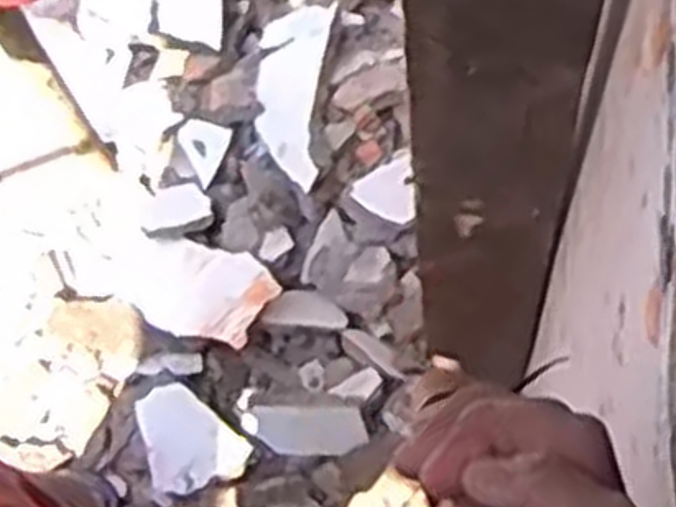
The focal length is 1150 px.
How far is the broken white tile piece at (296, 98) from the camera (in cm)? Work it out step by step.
Endpoints: (321, 5), (300, 188)
Physical span ≈ 23.9 cm
Span in pixels = √((321 - 300)² + (188 - 5)²) = 184 px
Distance from the camera = focal length · physical span / span in pixels = 1150 · 23.9 / 184 = 149.4 cm
